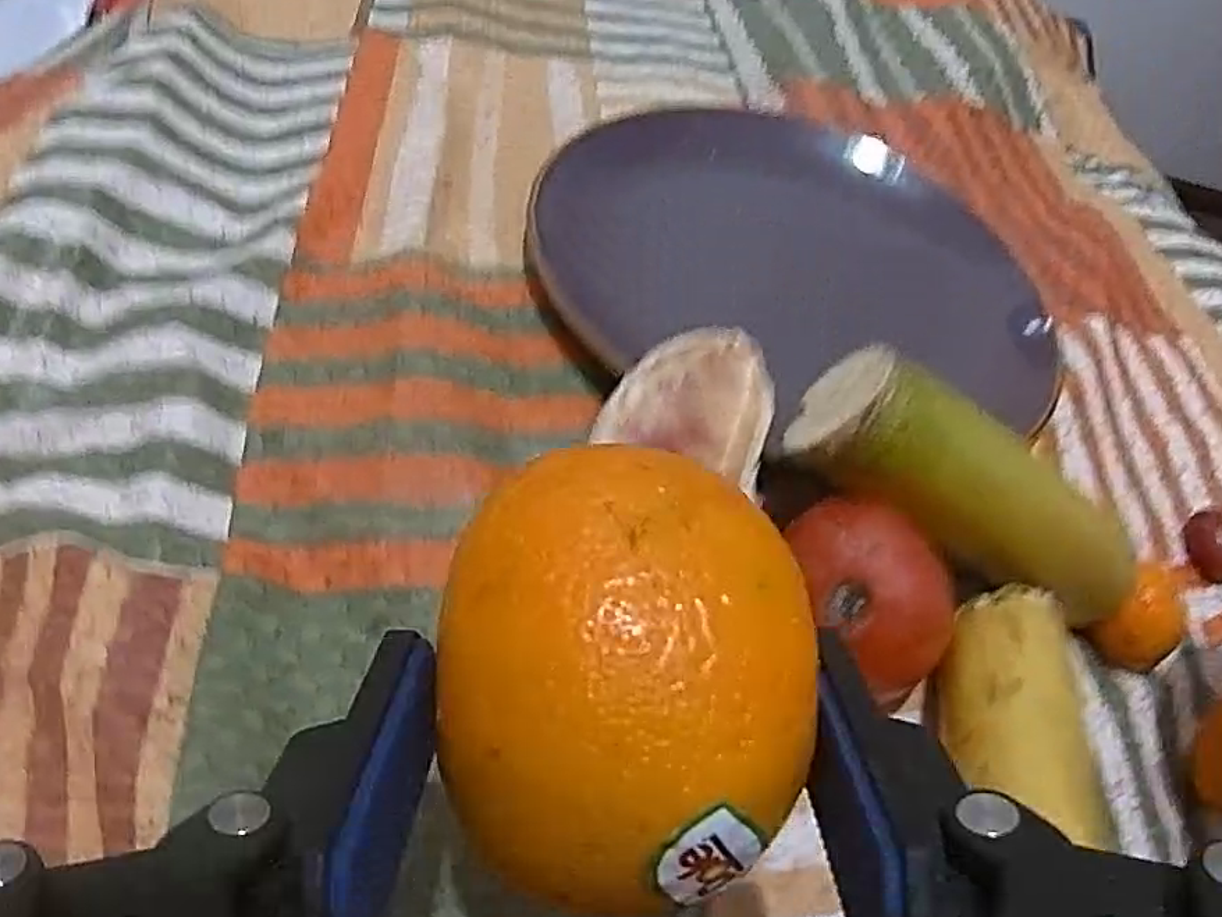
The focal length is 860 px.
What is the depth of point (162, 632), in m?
0.166
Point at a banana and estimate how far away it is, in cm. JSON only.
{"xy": [1018, 720], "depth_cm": 16.7}
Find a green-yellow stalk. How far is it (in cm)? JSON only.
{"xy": [976, 494], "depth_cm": 19.0}
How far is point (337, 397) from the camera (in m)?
0.229
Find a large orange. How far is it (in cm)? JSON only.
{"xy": [627, 675], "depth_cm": 9.2}
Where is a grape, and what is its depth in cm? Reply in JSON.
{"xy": [1210, 539], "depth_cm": 25.3}
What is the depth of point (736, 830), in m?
0.090
